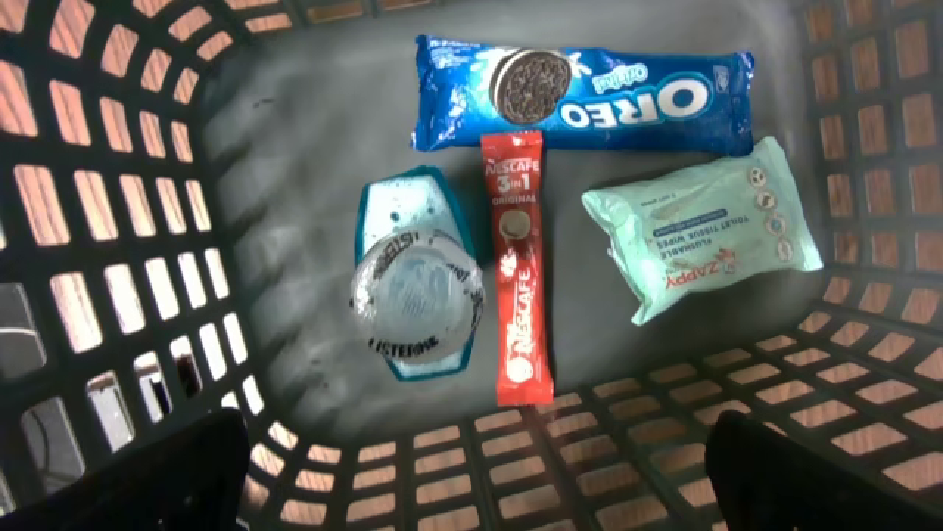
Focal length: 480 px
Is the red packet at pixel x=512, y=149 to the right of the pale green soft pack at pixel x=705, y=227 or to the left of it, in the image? left
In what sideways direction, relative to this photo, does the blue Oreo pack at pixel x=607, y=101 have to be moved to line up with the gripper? left
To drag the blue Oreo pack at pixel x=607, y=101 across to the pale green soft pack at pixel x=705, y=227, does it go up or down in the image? down
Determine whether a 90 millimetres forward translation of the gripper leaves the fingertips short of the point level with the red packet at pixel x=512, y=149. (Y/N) Y
